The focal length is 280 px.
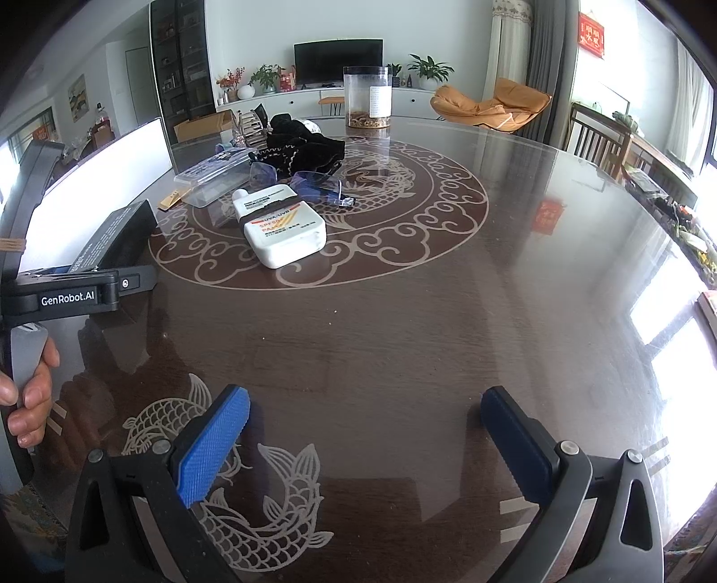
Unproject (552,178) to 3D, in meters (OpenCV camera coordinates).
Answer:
(0.309, -0.209, 0.336)

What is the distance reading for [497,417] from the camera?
0.097m

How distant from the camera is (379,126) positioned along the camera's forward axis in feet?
1.429

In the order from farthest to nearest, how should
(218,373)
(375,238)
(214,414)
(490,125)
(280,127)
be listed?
(490,125)
(280,127)
(375,238)
(218,373)
(214,414)

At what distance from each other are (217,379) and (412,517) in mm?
114

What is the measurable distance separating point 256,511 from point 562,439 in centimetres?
14.9

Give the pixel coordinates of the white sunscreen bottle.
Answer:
[285,233]

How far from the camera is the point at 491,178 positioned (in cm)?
30.0

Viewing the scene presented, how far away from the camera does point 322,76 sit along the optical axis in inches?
93.90

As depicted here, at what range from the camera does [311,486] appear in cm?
9.7

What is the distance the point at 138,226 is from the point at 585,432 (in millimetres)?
380

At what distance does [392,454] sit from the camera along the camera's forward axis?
10.7 centimetres

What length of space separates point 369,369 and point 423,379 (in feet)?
0.088

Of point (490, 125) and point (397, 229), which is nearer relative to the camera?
point (397, 229)

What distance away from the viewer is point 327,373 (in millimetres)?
132

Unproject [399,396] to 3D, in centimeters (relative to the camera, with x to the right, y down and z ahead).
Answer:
(1.8, 4.1, 12.4)

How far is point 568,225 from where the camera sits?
0.240 meters

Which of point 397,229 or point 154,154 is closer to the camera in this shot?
point 397,229
